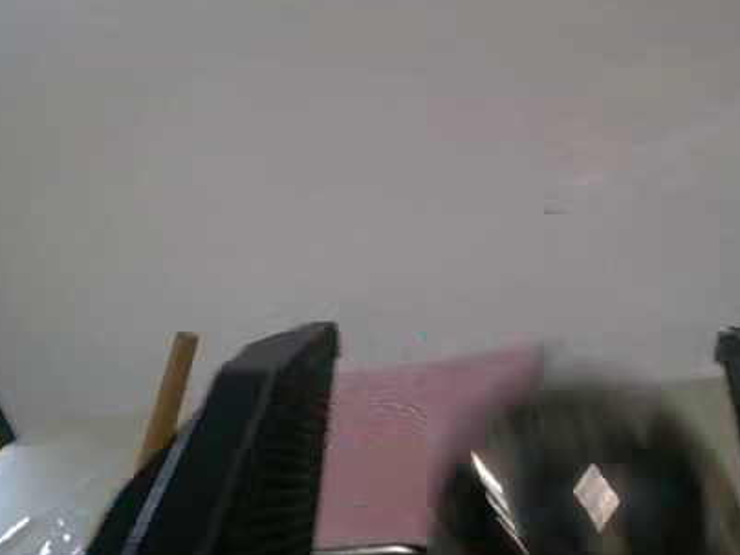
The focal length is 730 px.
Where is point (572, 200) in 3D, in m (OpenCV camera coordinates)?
(0.168, -0.063, 0.586)

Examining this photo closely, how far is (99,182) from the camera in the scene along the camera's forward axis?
32.28 inches

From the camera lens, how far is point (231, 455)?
0.218ft

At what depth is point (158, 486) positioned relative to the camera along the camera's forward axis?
65 millimetres

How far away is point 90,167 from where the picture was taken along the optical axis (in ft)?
2.690

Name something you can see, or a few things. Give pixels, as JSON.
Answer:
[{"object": "small shiny metal spoon", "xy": [587, 548]}]

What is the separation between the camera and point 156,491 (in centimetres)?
6.4

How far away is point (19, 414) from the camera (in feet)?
3.192

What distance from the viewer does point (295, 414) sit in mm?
80

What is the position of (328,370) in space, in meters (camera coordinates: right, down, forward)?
(-0.005, 0.013, 0.097)

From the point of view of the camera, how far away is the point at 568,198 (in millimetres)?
586
